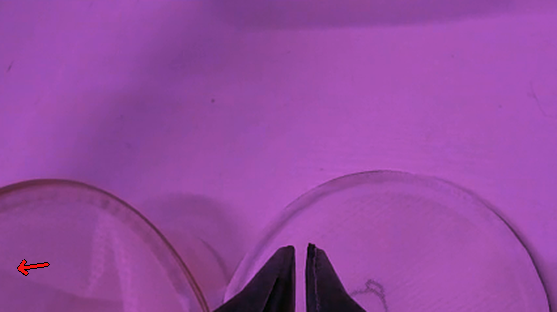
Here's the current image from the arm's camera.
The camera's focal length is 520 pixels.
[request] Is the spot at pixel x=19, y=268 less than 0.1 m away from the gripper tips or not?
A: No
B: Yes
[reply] A
